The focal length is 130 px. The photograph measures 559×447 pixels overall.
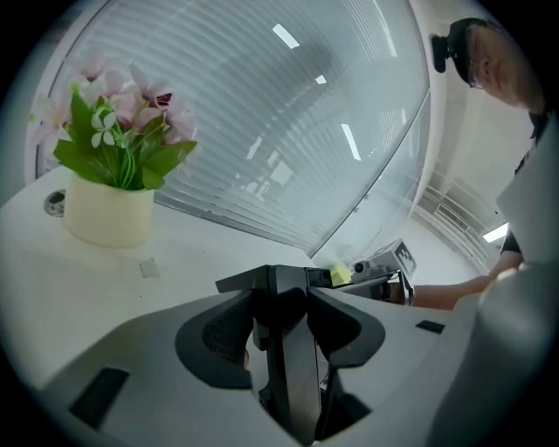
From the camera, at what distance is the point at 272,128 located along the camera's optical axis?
274 millimetres

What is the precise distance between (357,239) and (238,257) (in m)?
1.00

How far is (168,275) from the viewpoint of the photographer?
0.14 metres

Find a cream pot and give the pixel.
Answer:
(108, 209)

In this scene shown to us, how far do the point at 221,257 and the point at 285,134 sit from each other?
1.069 ft

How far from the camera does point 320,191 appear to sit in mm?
469

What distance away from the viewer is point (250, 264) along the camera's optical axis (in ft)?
0.96

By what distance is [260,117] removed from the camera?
9.71 inches

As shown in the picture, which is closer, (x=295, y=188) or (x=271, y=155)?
(x=271, y=155)

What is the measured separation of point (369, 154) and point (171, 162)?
664 mm

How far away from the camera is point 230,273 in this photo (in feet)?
0.76

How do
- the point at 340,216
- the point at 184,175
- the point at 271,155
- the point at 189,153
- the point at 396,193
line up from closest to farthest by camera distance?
1. the point at 189,153
2. the point at 184,175
3. the point at 271,155
4. the point at 340,216
5. the point at 396,193

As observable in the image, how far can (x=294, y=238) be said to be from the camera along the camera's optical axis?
0.56 m

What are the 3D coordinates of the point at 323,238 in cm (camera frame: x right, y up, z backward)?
(23.5, -7.5, -67.9)

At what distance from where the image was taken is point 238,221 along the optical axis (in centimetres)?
38.5

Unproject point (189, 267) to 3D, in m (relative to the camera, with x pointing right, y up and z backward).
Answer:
(-0.140, -0.067, -0.176)

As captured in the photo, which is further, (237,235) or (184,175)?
(237,235)

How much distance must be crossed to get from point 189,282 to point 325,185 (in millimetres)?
481
